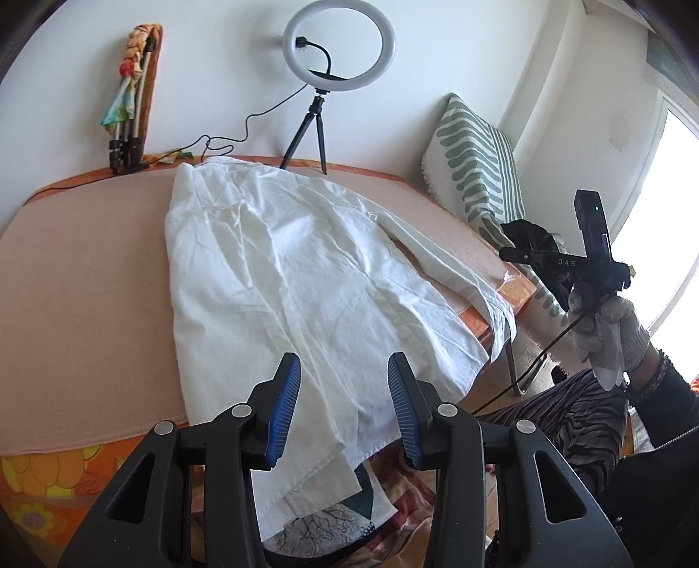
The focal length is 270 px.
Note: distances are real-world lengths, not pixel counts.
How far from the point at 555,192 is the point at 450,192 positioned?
0.919 metres

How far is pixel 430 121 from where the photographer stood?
2.688 feet

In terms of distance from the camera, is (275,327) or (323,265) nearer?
(275,327)

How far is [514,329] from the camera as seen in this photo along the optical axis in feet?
1.394

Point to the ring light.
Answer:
(338,44)

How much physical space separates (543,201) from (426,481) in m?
1.545

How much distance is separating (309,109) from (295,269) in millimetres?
459

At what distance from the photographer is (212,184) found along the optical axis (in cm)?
39.5

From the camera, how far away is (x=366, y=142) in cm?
76.6

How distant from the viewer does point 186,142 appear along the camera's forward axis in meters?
0.477

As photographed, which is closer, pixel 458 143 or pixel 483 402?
pixel 483 402

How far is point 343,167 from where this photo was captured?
75.4cm

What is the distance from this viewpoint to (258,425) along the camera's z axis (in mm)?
71

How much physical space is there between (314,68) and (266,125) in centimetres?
19.4

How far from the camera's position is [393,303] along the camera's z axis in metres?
0.312

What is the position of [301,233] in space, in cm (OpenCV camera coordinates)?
(-6.1, -7.6, 36.5)

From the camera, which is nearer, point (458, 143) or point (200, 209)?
point (200, 209)

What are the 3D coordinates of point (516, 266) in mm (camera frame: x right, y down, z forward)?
(506, -66, 676)
